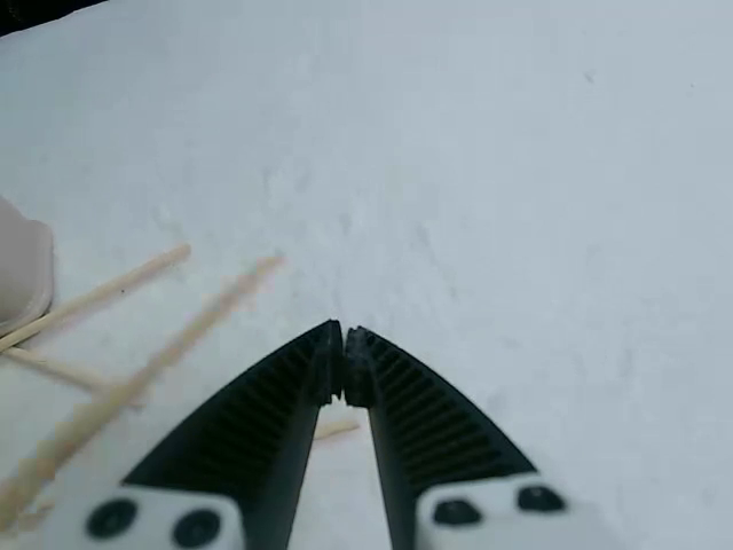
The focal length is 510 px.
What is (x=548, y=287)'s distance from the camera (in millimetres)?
250

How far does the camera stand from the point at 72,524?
0.071 m

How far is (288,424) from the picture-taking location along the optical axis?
0.100 m

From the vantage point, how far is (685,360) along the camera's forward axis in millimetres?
227

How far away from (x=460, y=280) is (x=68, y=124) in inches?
10.96

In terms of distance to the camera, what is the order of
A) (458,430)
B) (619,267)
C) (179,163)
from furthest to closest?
1. (179,163)
2. (619,267)
3. (458,430)

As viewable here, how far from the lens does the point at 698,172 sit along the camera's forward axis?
27.2 centimetres

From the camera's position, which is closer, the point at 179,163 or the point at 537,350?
the point at 537,350

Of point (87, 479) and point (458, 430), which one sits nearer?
point (458, 430)

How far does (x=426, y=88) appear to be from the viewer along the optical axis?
321mm

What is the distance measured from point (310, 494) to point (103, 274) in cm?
16.4

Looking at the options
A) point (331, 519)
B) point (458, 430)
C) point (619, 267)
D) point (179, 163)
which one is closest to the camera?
point (458, 430)

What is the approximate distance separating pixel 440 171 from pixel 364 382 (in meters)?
0.192

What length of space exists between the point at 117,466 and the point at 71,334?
7.6 centimetres

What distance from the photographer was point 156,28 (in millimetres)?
378

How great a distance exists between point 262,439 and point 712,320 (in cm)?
22.2

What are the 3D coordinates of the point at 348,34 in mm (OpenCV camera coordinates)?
(-20, -163, 352)

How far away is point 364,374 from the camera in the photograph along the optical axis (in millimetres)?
122

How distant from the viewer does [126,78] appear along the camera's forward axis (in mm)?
355

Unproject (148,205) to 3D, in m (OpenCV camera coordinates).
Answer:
(-0.133, -0.040, 0.299)

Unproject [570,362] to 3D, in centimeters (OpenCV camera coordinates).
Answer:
(8.6, 3.9, 23.1)

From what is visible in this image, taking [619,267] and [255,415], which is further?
[619,267]

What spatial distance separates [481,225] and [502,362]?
2.95 inches
